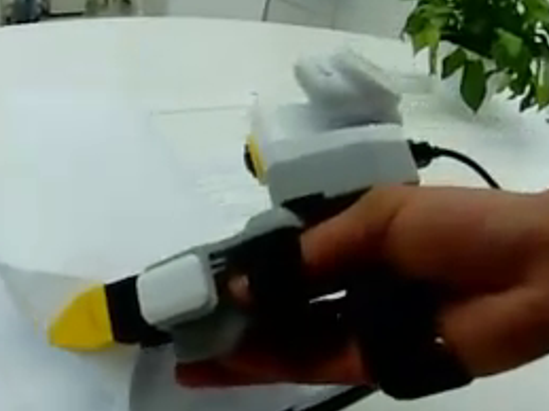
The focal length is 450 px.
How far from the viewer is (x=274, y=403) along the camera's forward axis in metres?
0.226

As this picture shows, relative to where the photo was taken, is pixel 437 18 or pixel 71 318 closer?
pixel 71 318

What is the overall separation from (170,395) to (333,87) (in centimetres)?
17.0

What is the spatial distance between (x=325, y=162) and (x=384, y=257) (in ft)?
0.159

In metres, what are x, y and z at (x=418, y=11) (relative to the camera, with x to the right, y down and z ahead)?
(0.315, -0.425, 0.873)

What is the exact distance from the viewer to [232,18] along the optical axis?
2975 mm

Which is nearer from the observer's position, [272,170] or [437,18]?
[272,170]

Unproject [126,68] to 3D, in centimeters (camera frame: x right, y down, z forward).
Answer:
(-23.2, -22.2, 66.2)

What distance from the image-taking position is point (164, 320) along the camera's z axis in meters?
0.168

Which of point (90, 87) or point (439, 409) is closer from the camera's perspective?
point (439, 409)

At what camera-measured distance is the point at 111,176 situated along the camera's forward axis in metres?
0.387

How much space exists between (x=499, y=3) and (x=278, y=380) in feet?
2.948

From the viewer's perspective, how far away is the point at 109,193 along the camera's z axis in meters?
0.363

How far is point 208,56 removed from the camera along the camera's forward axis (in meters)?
0.802

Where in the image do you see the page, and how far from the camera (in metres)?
(73,195), 0.351 metres

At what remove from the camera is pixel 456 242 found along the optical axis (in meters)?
0.142

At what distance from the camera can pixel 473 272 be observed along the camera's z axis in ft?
0.459

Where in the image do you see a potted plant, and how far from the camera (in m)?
(488, 24), 0.752 m

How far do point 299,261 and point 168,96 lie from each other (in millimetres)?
476
